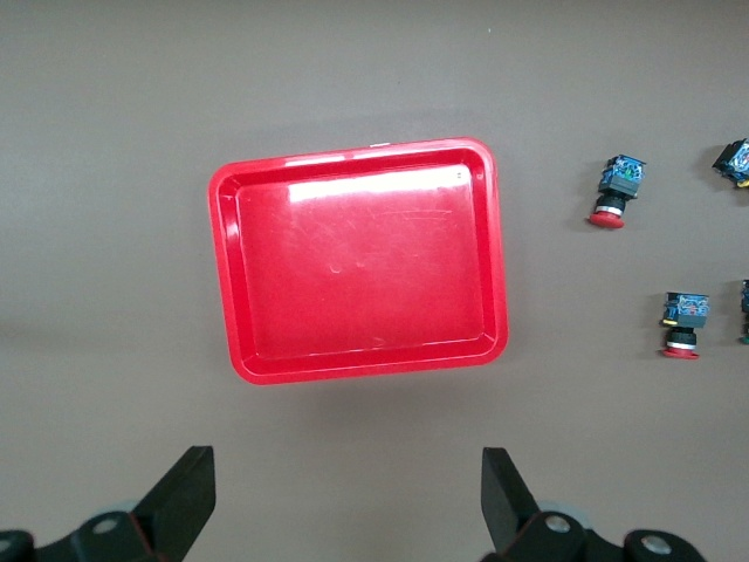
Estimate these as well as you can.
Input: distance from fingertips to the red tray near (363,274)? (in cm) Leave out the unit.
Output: 39.7
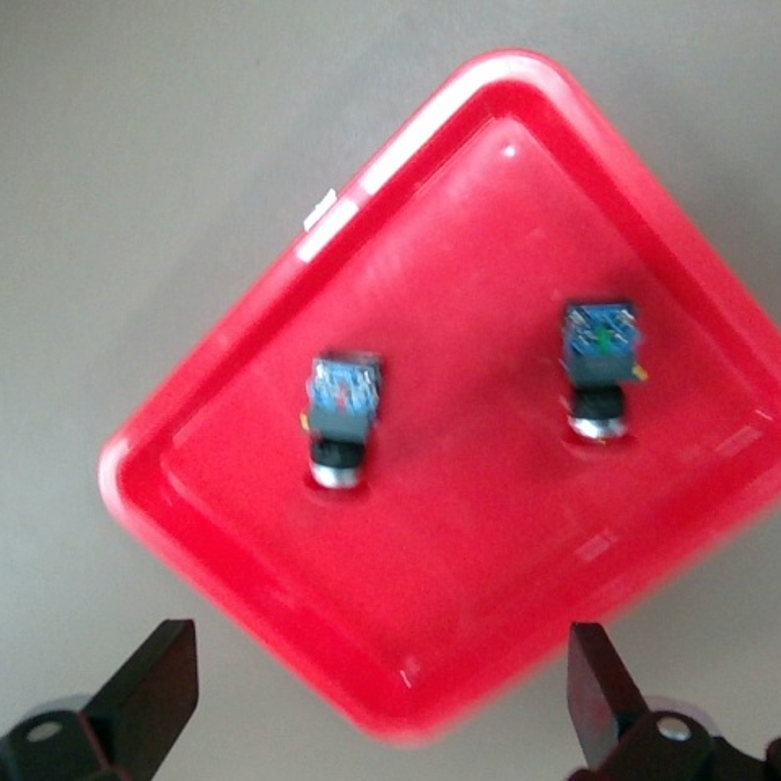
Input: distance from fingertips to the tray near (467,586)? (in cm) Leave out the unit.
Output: 23.1
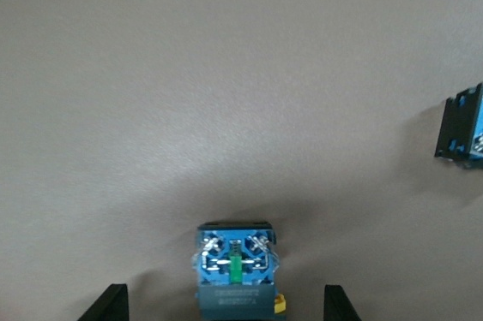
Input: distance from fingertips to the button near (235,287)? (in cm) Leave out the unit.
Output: 2.2
